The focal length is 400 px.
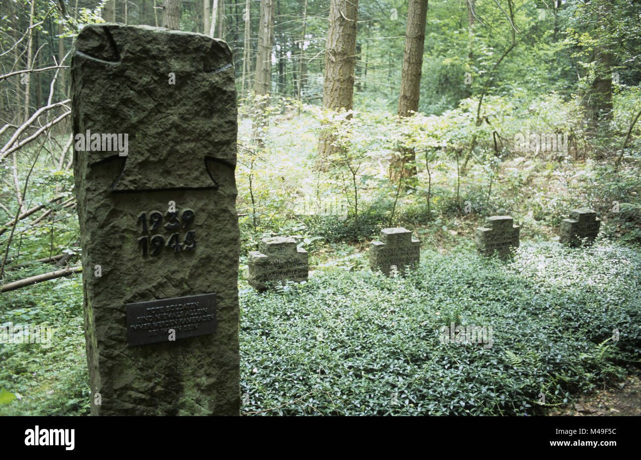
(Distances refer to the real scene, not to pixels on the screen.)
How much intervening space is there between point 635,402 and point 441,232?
6.93 m

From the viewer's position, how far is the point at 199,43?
297cm

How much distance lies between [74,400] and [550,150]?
15862 millimetres

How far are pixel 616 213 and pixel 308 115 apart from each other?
8501 millimetres

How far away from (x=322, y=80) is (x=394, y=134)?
1531 cm

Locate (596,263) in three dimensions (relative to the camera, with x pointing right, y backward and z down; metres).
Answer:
(5.42, -7.90, 0.65)

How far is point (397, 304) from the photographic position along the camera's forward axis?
6.07m

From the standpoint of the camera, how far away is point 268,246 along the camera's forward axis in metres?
7.00

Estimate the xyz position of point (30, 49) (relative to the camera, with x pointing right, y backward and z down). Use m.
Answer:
(-5.09, -7.08, -3.18)

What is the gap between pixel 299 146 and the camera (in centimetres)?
1321

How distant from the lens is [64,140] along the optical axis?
679 inches

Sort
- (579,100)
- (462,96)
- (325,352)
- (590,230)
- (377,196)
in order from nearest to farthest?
(325,352), (590,230), (377,196), (579,100), (462,96)

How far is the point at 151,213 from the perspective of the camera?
9.73 feet

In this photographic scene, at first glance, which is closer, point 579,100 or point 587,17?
point 587,17

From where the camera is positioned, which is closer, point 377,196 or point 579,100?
point 377,196

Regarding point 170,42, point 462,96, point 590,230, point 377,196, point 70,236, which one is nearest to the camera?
point 170,42

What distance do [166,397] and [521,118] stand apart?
15.9 meters

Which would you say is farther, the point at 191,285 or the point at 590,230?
the point at 590,230

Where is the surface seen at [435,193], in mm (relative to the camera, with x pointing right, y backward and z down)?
(3536, -12430, -1126)

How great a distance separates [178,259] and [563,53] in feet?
72.2

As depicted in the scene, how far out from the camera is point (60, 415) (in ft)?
11.3

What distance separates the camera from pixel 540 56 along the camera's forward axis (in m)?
18.0

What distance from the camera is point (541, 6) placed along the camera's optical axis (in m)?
19.0
